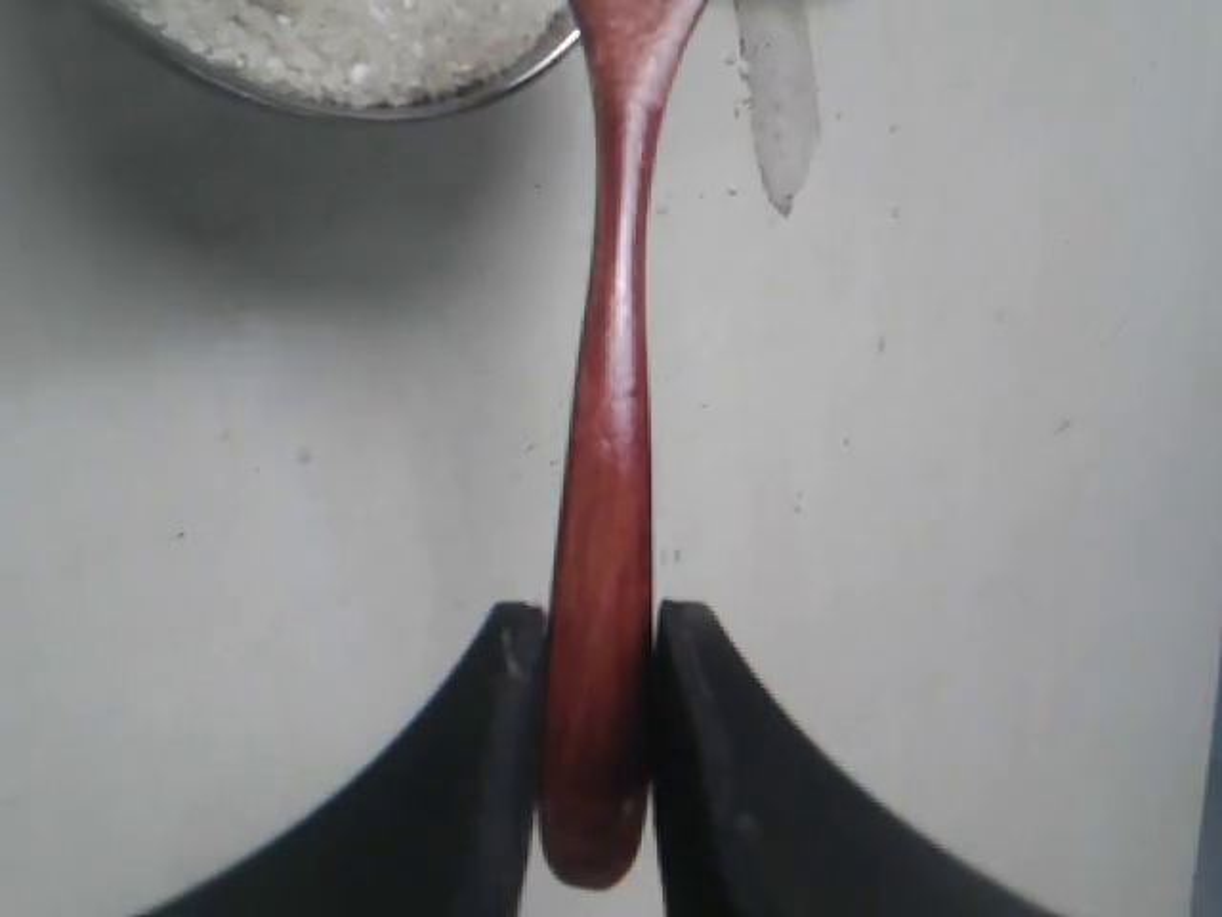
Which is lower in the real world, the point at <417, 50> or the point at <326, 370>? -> The point at <326, 370>
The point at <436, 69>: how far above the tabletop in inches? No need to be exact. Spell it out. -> Two inches
